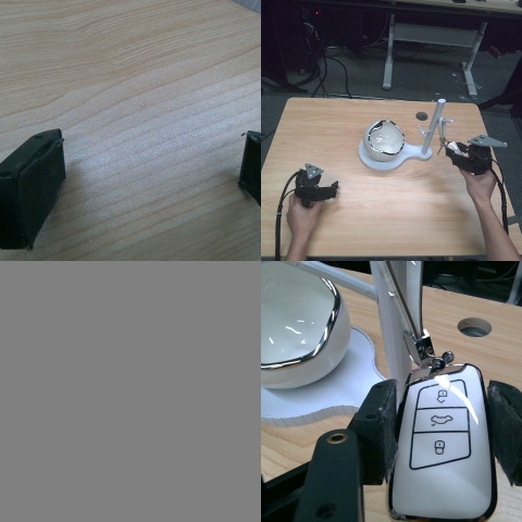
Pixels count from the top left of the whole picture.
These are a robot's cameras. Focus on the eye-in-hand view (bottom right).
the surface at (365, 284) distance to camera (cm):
13.8
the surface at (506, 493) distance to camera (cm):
18.5
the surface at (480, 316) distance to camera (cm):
35.2
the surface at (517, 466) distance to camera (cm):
7.1
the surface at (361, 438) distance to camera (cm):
7.6
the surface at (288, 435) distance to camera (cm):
25.4
